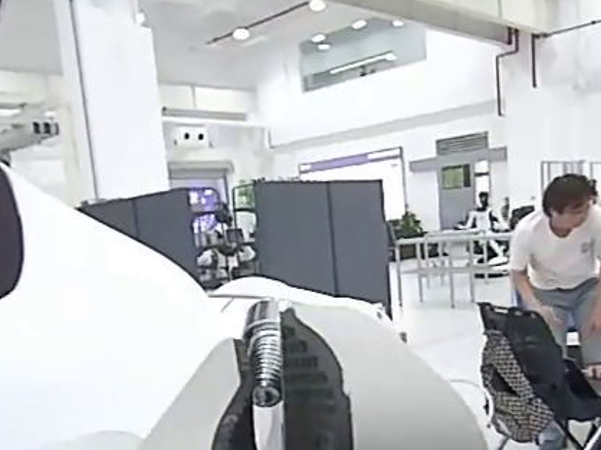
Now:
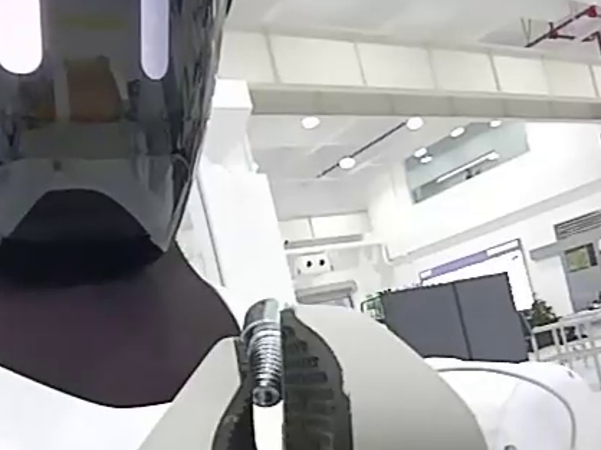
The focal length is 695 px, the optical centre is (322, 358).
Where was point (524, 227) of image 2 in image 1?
[407, 137]
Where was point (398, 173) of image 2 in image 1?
[293, 55]
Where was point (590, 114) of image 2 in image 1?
[489, 33]
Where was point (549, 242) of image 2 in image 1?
[429, 156]
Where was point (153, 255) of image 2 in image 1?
out of view
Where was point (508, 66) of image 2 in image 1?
out of view
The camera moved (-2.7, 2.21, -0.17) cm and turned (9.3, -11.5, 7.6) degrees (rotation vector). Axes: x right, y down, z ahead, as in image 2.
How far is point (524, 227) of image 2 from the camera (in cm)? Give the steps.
Same point in image 1: (407, 137)
Lens distortion: small
With the camera's turn undone = (407, 137) rotated by (-9.3, 11.5, -7.6) degrees = (524, 231)
Shift in y = 231 - 227 = 4 px, too small to triangulate
Depth ≈ 672.5 cm
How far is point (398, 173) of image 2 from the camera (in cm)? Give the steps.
Same point in image 1: (293, 55)
Lens distortion: small
With the camera's turn undone = (293, 55) rotated by (-9.3, 11.5, -7.6) degrees = (400, 177)
Shift in y = 177 - 173 = 4 px, too small to triangulate
Depth ≈ 698.1 cm
